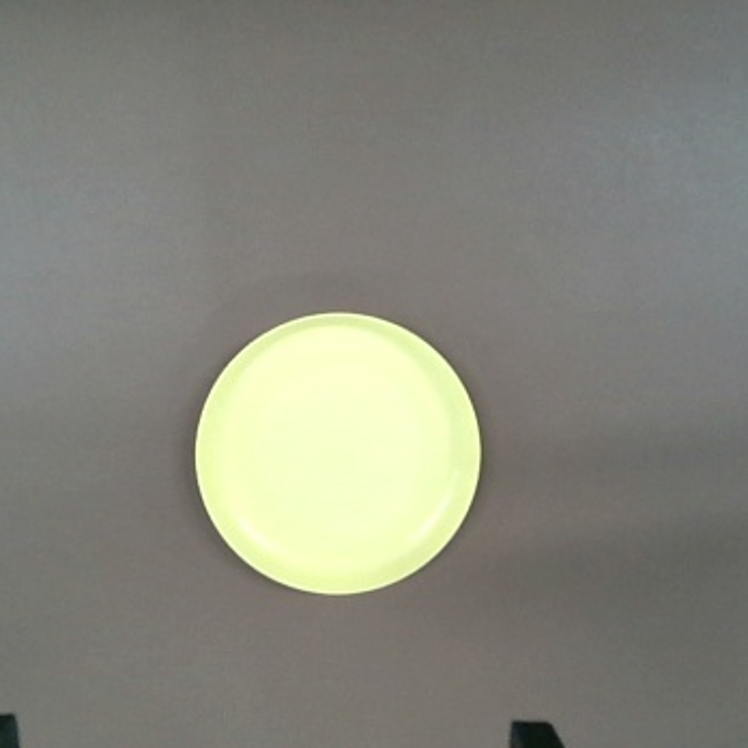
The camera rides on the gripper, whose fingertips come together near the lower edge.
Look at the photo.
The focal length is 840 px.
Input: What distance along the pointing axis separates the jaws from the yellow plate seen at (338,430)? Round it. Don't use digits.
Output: fifteen inches
